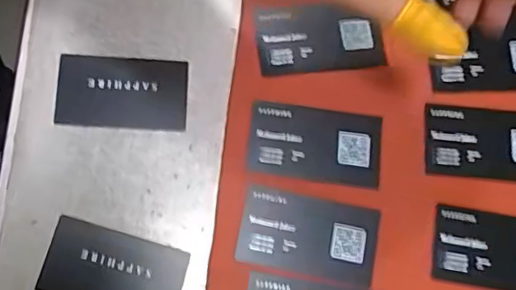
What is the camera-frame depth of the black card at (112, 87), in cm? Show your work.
Opposite edges: (56, 89), (187, 97)
Real size across the view ≈ 8.9 cm
Size in the image = √((187 - 56)² + (97 - 89)²) = 131 px
Focal length ≈ 530 px
Depth = focal length × real size / size in the image = 530 × 8.9 / 131 = 36.0 cm
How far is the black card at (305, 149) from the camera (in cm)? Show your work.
Opposite edges: (248, 135), (379, 153)
Real size across the view ≈ 8.7 cm
Size in the image = √((379 - 248)² + (153 - 135)²) = 132 px
Depth = focal length × real size / size in the image = 530 × 8.7 / 132 = 34.9 cm
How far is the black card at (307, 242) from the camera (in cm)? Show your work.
Opposite edges: (240, 221), (375, 248)
Real size across the view ≈ 8.7 cm
Size in the image = √((375 - 240)² + (248 - 221)²) = 138 px
Depth = focal length × real size / size in the image = 530 × 8.7 / 138 = 33.4 cm
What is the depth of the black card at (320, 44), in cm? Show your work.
Opposite edges: (255, 43), (380, 33)
Real size across the view ≈ 8.6 cm
Size in the image = √((380 - 255)² + (43 - 33)²) = 125 px
Depth = focal length × real size / size in the image = 530 × 8.6 / 125 = 36.5 cm
